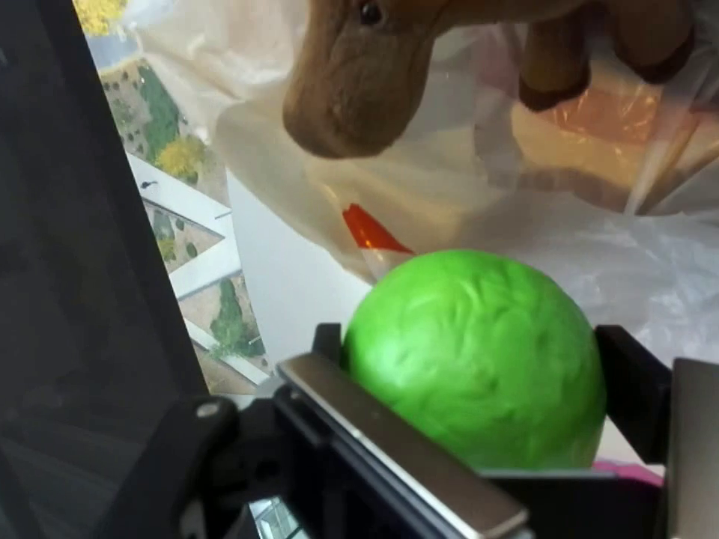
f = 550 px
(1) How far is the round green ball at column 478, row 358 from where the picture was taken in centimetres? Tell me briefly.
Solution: About 12.2 cm.
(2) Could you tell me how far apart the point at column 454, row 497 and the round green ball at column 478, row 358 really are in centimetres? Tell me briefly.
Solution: That's roughly 4.9 cm.
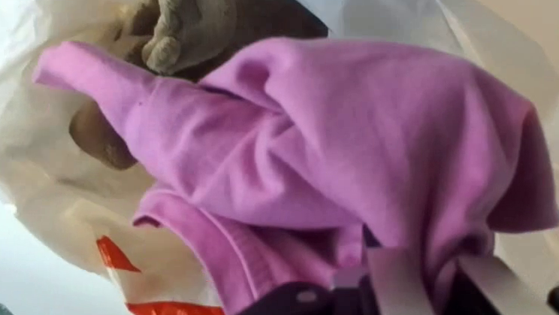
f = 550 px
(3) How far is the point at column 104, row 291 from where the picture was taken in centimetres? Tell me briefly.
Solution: About 53.6 cm.
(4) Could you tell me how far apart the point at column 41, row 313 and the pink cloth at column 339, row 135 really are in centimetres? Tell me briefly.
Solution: That's roughly 51.5 cm.
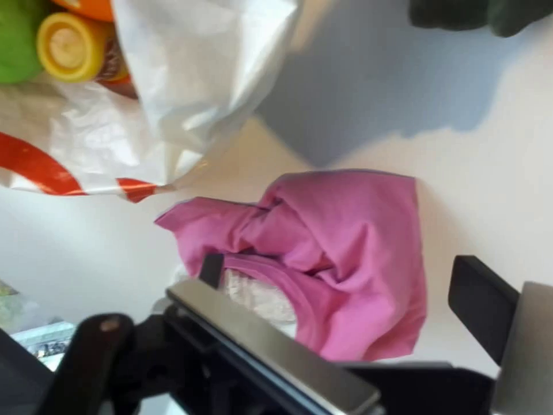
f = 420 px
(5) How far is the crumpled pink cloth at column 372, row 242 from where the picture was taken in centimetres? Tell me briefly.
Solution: About 30.3 cm.
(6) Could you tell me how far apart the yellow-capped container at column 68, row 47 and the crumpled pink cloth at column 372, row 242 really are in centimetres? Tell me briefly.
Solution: That's roughly 23.1 cm.
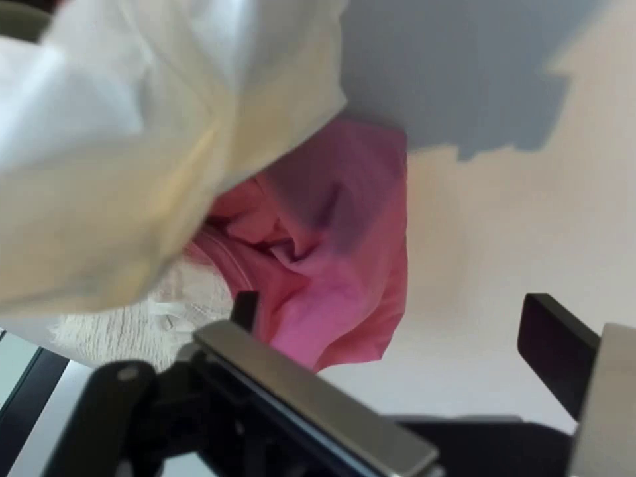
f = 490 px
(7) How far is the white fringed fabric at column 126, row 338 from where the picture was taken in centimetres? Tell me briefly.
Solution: About 43.6 cm.
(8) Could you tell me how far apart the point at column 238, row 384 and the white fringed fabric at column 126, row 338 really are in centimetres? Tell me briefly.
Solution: That's roughly 37.8 cm.
